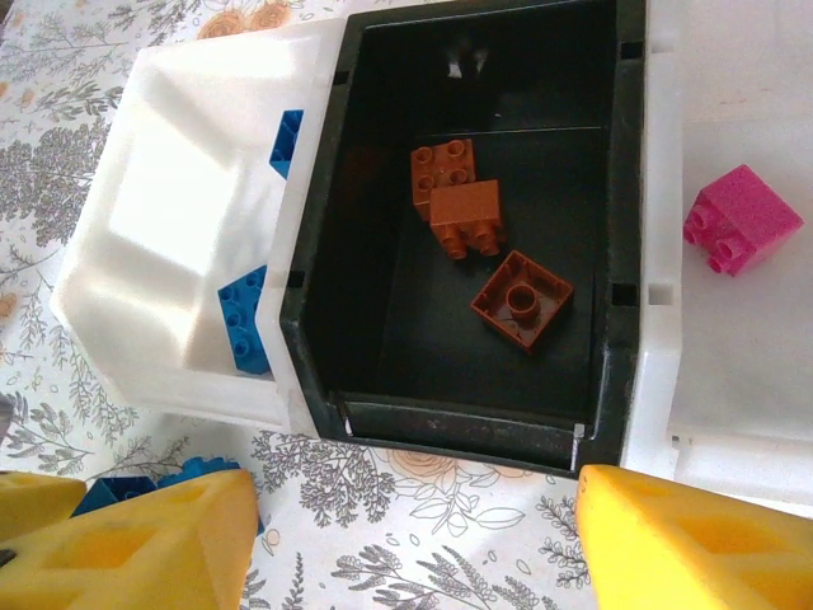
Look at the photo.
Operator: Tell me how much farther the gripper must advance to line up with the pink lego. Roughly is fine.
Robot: 11 cm
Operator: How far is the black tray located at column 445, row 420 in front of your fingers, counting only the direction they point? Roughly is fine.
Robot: 8 cm
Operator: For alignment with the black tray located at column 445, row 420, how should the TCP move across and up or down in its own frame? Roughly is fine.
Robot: Right 1 cm / down 5 cm
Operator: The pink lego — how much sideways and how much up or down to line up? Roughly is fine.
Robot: Right 12 cm / up 2 cm
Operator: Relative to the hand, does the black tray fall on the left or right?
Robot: Right
